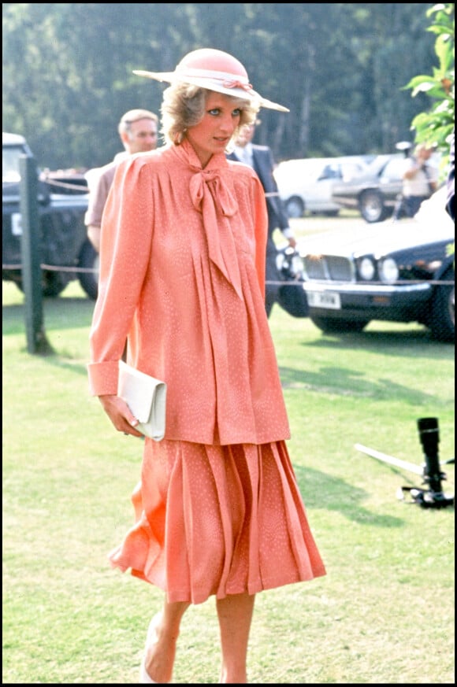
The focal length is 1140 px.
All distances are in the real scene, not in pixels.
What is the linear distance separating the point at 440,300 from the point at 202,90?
748cm

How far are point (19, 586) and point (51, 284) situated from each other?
11.0 m

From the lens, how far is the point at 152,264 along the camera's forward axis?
3.26 m

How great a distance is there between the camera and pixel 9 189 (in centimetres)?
1448

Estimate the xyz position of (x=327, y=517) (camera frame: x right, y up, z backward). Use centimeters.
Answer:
(47, -83, -544)

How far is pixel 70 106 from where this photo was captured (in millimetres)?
57656

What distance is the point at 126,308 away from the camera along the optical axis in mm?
3254

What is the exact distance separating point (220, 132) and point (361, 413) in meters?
4.77

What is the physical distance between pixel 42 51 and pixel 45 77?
1442mm

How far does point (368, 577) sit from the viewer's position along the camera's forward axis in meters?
4.59

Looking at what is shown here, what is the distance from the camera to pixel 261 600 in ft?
14.5

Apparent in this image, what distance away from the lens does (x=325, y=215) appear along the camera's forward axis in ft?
94.1

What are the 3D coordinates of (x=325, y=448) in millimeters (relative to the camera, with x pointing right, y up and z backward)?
(584, -629, -6836)

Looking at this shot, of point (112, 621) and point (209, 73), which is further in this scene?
point (112, 621)

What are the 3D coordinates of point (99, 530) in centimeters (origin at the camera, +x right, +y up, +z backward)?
(-60, -87, -533)

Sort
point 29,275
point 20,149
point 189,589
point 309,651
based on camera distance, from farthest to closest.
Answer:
point 20,149 > point 29,275 > point 309,651 > point 189,589

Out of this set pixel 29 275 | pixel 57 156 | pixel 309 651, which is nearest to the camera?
pixel 309 651

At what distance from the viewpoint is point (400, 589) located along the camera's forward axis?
4457mm

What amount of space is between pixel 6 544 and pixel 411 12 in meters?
55.2

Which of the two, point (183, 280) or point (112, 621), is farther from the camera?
point (112, 621)

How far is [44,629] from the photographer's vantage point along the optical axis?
13.5ft

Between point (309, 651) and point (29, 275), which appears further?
point (29, 275)

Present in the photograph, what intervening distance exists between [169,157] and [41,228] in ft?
36.3
